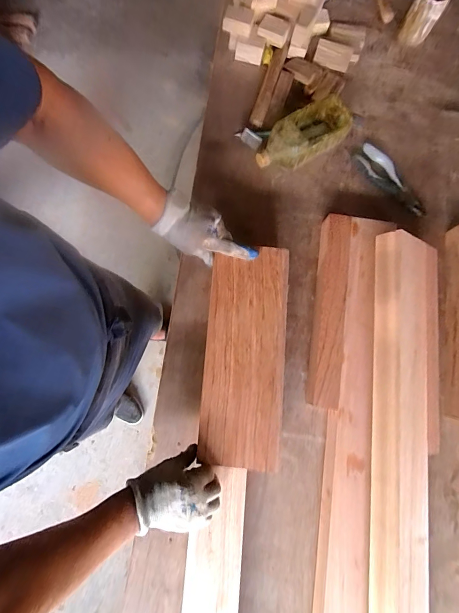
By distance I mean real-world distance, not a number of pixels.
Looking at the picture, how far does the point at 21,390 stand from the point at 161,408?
364 mm

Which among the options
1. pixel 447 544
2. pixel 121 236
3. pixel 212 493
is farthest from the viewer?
pixel 121 236

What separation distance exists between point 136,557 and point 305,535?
306mm

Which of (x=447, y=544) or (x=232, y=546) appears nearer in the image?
(x=232, y=546)

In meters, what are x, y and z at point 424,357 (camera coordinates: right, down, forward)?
(0.342, 0.090, 0.580)

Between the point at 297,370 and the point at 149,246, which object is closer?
the point at 297,370

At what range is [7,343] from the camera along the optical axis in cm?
23.4

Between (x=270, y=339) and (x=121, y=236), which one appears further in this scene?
(x=121, y=236)

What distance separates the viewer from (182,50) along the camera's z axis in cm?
164.9

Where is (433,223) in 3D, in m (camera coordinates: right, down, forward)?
(0.428, -0.176, 0.696)

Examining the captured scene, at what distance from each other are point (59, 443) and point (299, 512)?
1.481 feet

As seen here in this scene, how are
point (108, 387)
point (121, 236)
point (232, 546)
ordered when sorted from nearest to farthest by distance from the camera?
point (108, 387)
point (232, 546)
point (121, 236)

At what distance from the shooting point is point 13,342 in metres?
0.239

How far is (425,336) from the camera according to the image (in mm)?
592

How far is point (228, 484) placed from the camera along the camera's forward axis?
53.7 cm

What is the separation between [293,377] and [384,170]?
48.8 cm

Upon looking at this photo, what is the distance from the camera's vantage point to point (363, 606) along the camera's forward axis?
0.518 meters

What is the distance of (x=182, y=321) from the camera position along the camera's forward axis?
0.624m

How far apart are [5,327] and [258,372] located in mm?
386

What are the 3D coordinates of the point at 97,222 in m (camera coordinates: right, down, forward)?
(-0.613, -0.387, 1.376)

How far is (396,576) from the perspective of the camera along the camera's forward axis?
0.481m

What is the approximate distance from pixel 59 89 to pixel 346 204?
0.574m

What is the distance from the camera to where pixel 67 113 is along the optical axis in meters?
0.334
